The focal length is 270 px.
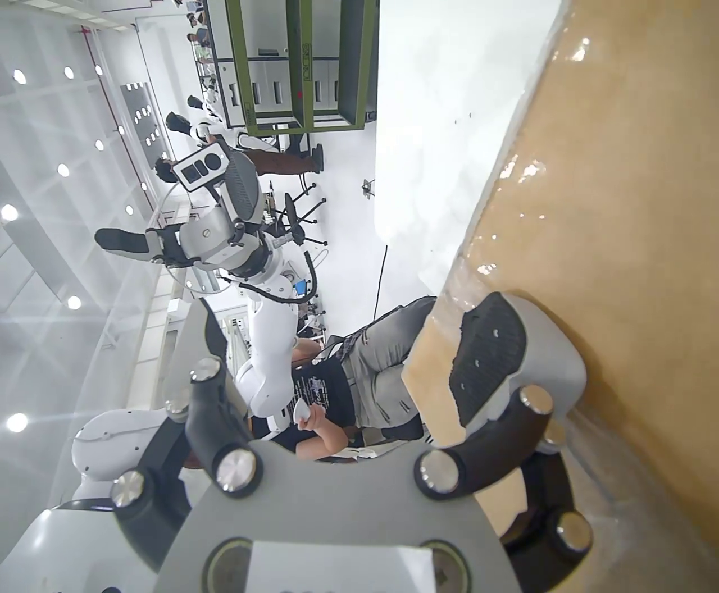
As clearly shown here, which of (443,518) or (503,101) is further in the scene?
(503,101)

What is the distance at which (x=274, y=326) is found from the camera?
1.441ft

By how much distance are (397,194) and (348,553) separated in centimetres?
46.6

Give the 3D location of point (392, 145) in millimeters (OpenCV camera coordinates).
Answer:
(72, -233, 427)

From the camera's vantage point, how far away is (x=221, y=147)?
29.8 centimetres

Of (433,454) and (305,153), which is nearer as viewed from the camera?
(433,454)

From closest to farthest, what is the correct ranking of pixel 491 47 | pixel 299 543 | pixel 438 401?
pixel 299 543, pixel 438 401, pixel 491 47

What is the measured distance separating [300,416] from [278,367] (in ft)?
1.813

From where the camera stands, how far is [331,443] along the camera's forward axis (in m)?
0.939

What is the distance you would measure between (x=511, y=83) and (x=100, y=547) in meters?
0.660

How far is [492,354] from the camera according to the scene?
82 millimetres

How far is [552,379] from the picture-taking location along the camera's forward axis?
70mm

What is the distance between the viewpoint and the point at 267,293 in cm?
37.5

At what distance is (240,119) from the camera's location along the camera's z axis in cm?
158.3

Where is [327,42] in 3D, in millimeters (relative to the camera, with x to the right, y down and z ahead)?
(-120, -1431, 1470)

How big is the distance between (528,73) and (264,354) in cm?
48.9

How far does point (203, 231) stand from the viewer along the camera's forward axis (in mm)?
268

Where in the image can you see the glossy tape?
[506,247]
